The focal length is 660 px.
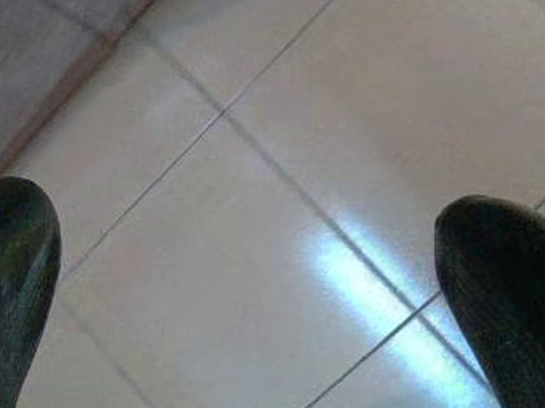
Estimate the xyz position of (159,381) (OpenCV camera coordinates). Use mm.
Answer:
(-133, 210, 754)

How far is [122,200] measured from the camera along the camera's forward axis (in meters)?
0.759

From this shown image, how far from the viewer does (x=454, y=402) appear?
67.1 centimetres

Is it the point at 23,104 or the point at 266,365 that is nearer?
the point at 23,104

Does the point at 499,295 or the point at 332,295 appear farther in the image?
the point at 332,295

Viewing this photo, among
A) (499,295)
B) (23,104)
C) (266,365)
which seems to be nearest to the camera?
(499,295)

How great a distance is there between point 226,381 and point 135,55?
0.392m

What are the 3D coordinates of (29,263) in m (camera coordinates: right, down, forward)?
(-0.033, 0.008, 0.085)

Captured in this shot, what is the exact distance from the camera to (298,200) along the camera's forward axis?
0.712 metres

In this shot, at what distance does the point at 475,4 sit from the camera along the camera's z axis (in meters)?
0.663

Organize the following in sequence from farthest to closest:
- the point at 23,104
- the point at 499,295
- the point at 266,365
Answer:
the point at 266,365 > the point at 23,104 > the point at 499,295

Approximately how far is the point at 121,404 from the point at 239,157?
13.02 inches

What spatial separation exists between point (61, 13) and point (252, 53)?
227mm

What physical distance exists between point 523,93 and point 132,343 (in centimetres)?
50.6

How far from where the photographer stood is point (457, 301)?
10.1cm

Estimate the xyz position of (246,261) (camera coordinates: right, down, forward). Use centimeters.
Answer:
(-3.0, 6.4, 72.5)

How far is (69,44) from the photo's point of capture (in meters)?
0.619

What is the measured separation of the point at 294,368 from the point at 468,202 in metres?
0.640

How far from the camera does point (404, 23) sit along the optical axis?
0.679 metres

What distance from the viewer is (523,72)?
655mm

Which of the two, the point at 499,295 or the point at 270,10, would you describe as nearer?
the point at 499,295

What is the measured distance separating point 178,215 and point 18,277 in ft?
2.186

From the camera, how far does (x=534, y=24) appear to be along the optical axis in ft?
2.137
